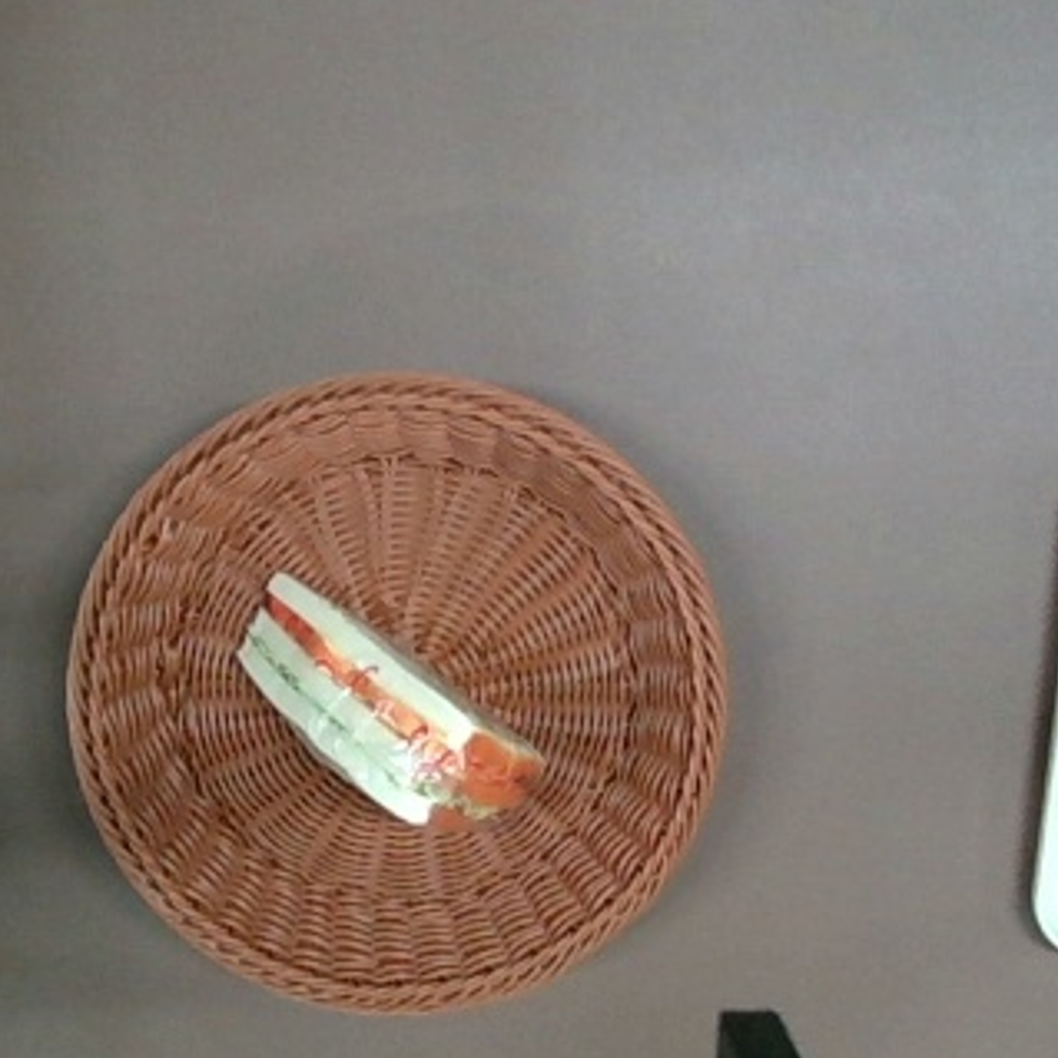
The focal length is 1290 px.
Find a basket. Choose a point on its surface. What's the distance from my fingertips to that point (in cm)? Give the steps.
Where the fingertips would meet: at (414, 1022), depth ≈ 16.3 cm
Basket: at (446, 509), depth ≈ 59.9 cm
Forward = object depth − fingertip depth = 59.9 − 16.3 = 43.6 cm
Right of the fingertips ≈ -1.7 cm
Down from the fingertips ≈ -9.9 cm
Straight-line distance = √(forward² + right² + down²) = √(43.6² + (-1.7)² + (-9.9)²) = 44.7 cm
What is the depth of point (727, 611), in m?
0.625
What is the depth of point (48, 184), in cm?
57.9
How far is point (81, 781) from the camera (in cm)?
56.8
